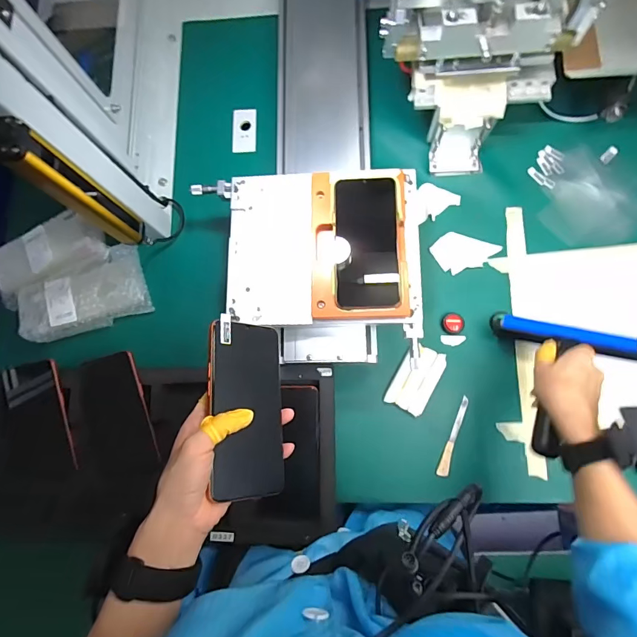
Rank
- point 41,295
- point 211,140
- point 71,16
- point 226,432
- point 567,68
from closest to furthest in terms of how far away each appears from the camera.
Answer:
point 226,432
point 567,68
point 41,295
point 211,140
point 71,16

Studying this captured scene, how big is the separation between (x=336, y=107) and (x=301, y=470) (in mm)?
510

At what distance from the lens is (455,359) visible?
1.874 ft

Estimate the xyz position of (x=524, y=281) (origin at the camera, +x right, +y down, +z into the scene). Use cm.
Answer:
(30.1, -5.4, 57.4)

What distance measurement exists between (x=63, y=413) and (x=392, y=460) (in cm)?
45.3

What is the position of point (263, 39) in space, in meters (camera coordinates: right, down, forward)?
(-0.091, -0.464, 0.653)

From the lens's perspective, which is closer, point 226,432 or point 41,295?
point 226,432

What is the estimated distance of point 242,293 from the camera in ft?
1.61

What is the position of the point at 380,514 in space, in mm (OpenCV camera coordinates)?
(83, 262, 524)

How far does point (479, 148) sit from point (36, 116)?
0.57m

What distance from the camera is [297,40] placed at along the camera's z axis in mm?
558

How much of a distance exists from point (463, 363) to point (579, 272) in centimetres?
21.1

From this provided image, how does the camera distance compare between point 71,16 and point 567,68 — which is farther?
point 71,16

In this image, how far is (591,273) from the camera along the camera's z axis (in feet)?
1.85

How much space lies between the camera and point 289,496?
20.95 inches

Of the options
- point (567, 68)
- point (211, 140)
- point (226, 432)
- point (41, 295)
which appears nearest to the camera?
point (226, 432)

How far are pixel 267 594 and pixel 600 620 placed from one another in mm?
258

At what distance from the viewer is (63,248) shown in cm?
58.2

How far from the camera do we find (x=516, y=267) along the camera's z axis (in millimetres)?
577

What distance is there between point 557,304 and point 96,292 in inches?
26.23

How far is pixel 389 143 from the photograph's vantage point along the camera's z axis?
0.62 metres

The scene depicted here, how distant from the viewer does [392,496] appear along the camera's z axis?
21.84 inches
